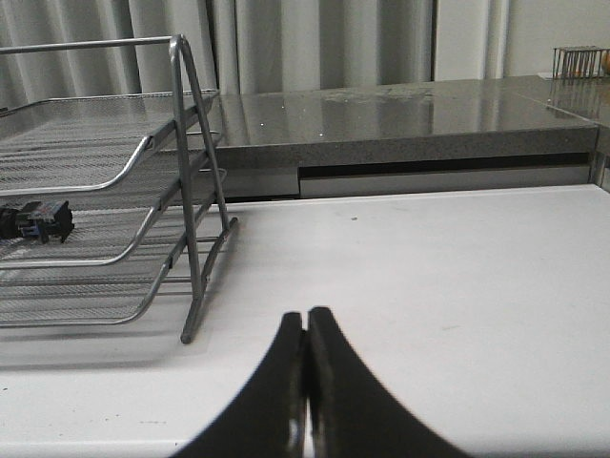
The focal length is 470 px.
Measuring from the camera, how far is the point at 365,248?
0.574 meters

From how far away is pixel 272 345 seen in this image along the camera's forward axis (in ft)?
0.307

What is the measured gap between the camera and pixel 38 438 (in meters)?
0.331

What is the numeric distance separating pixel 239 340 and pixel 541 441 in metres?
0.246

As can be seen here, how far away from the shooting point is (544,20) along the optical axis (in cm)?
115.1

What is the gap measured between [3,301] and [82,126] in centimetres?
25.4

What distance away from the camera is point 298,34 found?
125.2 cm

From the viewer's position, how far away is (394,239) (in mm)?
593

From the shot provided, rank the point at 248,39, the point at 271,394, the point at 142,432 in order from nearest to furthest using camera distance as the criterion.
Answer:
the point at 271,394 < the point at 142,432 < the point at 248,39

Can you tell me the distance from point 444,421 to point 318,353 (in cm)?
27.5

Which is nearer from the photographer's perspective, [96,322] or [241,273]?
[96,322]

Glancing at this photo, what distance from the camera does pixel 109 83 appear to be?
129.2cm

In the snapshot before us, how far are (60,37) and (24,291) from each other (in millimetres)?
957

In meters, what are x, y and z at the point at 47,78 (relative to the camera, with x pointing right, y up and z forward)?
(-0.703, 0.377, 1.266)

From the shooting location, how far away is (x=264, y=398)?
7.6cm

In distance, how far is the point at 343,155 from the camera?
0.709 m

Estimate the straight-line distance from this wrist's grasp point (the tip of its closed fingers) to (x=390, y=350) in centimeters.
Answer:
29.7

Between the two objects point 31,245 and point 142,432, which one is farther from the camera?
point 31,245

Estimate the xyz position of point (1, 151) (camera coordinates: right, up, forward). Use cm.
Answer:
(-34.1, 7.5, 52.2)

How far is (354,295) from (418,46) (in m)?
0.949

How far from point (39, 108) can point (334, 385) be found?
690mm

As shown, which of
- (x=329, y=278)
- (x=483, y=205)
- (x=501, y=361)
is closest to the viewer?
(x=501, y=361)

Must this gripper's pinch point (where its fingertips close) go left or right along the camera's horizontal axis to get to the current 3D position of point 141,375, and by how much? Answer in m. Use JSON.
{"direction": "left", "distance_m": 0.138}

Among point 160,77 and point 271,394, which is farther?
point 160,77

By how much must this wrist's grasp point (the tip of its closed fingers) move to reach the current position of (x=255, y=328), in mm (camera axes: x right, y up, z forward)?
(-50, -71, 319)

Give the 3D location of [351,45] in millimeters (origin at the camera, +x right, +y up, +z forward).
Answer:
(116, 476, 1286)

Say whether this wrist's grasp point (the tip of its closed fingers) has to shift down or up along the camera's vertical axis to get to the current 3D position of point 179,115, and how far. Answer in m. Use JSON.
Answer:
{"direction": "up", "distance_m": 0.130}
